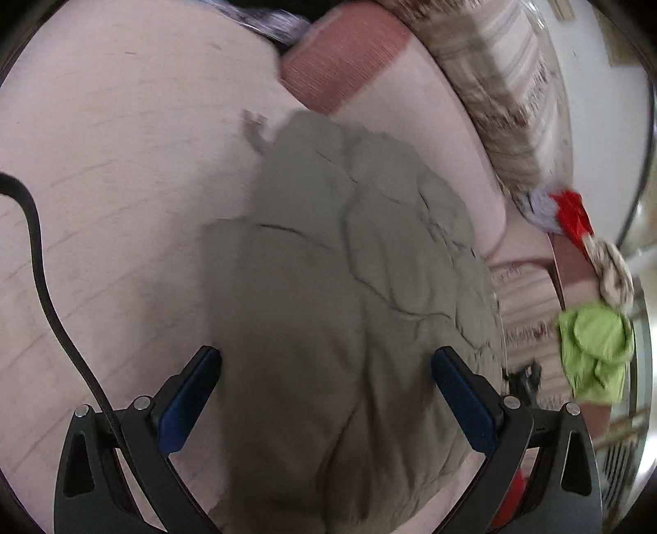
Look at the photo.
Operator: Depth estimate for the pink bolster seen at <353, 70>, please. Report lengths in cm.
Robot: The pink bolster seen at <353, 70> sits about 27.6cm away.
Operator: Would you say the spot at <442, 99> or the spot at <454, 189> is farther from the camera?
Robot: It would be the spot at <454, 189>.
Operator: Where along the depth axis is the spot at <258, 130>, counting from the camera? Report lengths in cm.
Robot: That's 19.6cm.
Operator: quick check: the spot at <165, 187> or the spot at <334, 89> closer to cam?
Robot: Closer: the spot at <165, 187>
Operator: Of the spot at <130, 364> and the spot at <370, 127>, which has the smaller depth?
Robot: The spot at <130, 364> sits closer.
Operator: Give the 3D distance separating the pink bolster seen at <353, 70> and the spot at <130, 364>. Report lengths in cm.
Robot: roughly 40.8cm
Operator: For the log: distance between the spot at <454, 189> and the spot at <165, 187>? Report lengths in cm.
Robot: About 51.6cm, straight-line.
